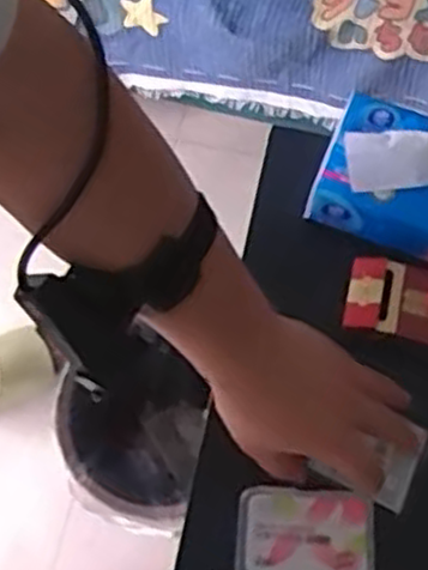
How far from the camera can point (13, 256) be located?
133.2 cm

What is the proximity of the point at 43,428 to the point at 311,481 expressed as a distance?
0.809 metres

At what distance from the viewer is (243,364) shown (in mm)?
496

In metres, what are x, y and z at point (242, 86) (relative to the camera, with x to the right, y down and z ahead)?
(0.047, -0.330, 1.358)

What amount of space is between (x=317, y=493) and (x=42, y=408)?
0.834m

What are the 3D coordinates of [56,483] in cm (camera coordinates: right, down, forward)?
(-23.0, 28.8, 130.2)

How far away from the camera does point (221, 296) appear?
0.491m

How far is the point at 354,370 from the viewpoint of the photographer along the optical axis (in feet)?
1.789

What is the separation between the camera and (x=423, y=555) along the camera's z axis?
830 mm

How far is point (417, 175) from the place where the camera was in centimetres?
58.8

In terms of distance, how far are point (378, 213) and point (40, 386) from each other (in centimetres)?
83.2

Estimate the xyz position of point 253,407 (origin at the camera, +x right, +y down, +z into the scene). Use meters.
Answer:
(0.024, 0.072, 0.507)

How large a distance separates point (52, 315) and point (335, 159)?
26.9cm

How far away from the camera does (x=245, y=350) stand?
49.6 centimetres

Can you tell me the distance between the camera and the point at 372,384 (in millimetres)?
554

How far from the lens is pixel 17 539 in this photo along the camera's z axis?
1278 millimetres
